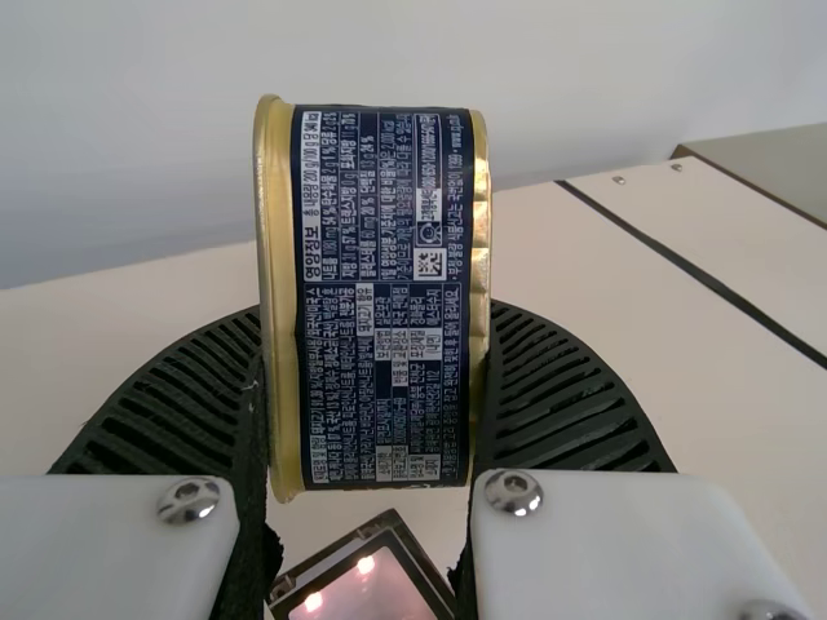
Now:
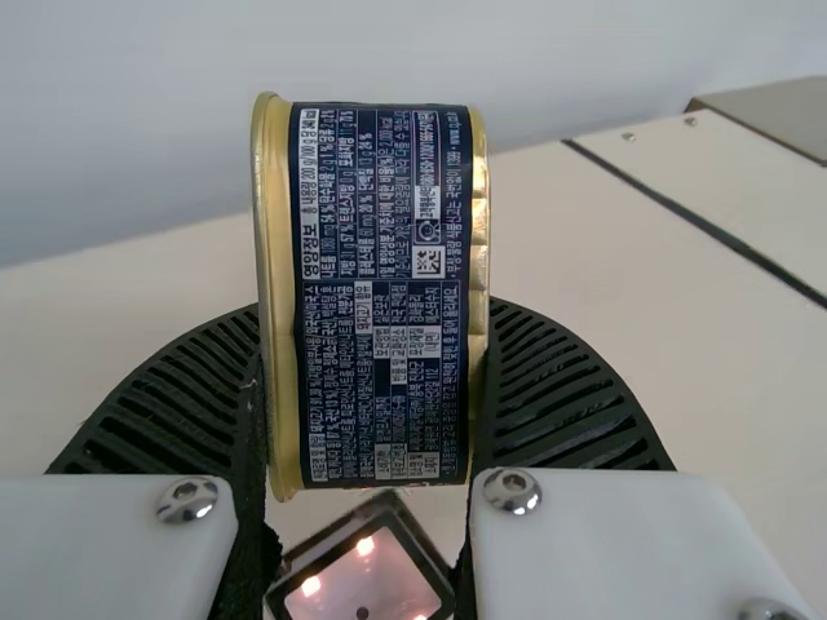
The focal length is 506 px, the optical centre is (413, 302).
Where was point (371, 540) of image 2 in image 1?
[371, 559]
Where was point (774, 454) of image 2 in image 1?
[751, 487]
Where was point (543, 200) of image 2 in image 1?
[537, 238]
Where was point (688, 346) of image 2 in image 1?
[671, 382]
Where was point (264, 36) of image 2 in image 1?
[281, 75]
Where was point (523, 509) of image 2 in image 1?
on the gripper
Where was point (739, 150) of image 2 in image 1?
[722, 196]
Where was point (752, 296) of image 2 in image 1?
[732, 336]
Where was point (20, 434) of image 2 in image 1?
[37, 446]
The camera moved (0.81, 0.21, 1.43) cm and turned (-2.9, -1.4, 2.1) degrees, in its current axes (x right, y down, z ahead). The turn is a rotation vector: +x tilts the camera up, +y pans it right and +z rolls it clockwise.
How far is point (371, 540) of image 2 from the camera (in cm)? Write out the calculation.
In image 1: (371, 559)
Lens distortion: small
Corrected for the turn = (371, 559) rotated by (2.9, 1.4, -2.1) degrees = (393, 528)
Disparity in x = 393 - 371 = 22 px
Pixels from centre = 393 - 413 = -20 px
Depth = (focal length · move right - pixels from centre · move ahead) / disparity = (506 · 0.81 - (-20) · 1.43) / 22 = (409.86 - (-28.6)) / 22 = 438.46 / 22 = 19.9 cm
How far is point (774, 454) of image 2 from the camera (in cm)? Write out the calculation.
In image 1: (751, 487)
Lens distortion: small
Corrected for the turn = (751, 487) rotated by (2.9, 1.4, -2.1) degrees = (770, 449)
Disparity in y = 449 - 454 = -5 px, too small to triangulate
Depth by eye ≈ 26.3 cm
